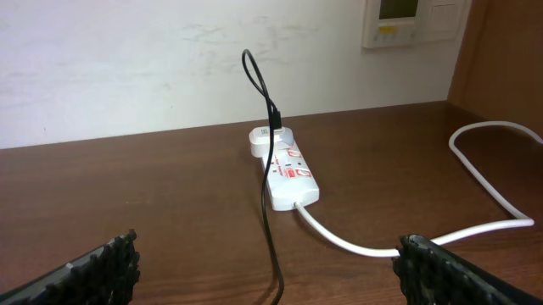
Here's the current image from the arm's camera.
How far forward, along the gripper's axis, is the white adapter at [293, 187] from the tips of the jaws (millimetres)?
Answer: 239
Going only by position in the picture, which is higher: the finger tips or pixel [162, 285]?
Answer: the finger tips
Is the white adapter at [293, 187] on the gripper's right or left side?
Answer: right
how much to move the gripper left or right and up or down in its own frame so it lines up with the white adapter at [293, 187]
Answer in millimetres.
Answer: right by 30, then down by 122
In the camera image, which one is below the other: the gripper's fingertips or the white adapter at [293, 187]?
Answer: the gripper's fingertips
